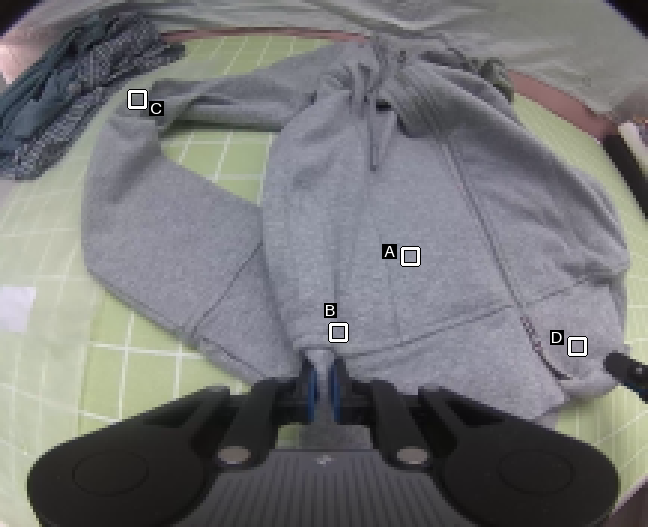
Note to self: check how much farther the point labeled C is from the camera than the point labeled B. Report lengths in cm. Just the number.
3.0
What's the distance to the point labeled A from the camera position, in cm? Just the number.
19.2
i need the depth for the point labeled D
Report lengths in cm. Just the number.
17.0
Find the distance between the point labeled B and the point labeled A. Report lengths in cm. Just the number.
7.4
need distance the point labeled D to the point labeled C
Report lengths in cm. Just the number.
42.1
